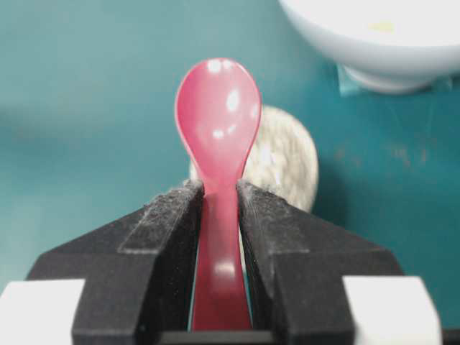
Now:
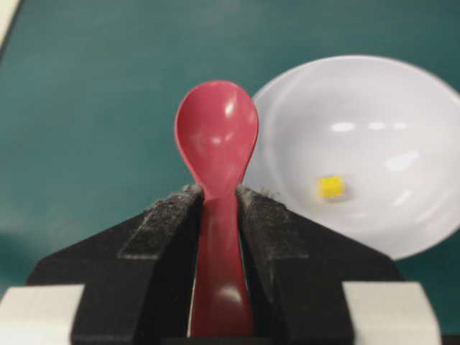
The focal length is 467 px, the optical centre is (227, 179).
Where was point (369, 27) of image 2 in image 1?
out of view
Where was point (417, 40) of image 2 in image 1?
out of view
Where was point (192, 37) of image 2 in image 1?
out of view
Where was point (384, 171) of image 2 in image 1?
[437, 24]
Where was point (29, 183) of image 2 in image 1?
[35, 69]
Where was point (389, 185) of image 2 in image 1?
[445, 35]
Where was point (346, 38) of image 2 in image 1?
out of view
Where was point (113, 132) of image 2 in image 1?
[128, 23]
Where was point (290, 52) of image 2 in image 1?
out of view
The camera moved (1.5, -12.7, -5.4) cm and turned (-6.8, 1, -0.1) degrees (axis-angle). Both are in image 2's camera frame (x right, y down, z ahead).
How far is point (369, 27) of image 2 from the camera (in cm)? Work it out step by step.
In image 1: out of view, so can't triangulate
Estimated depth ≈ 43.7 cm
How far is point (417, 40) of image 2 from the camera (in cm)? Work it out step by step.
In image 1: out of view, so can't triangulate
Estimated depth ≈ 42.2 cm
